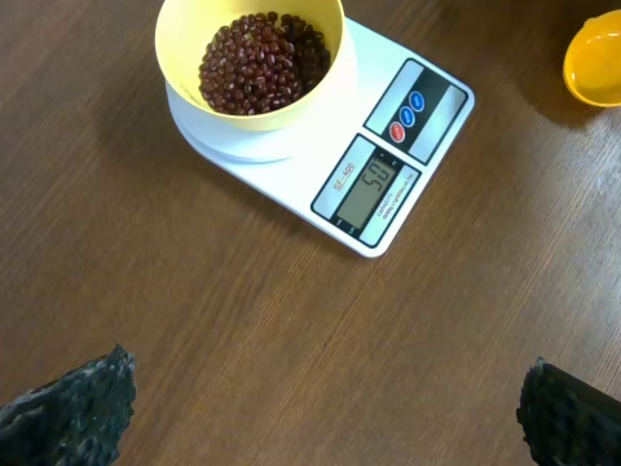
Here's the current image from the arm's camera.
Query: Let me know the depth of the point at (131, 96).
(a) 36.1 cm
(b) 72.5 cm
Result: a
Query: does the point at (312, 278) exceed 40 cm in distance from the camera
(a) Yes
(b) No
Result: b
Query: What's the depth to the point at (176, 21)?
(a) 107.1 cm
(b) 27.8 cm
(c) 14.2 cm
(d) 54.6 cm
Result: b
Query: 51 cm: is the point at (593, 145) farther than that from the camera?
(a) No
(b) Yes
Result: a
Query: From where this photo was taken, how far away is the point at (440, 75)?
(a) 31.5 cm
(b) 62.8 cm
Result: a
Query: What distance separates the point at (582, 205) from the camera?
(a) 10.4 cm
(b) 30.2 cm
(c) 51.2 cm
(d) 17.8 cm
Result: b
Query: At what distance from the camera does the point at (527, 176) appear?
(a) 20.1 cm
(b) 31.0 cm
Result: b
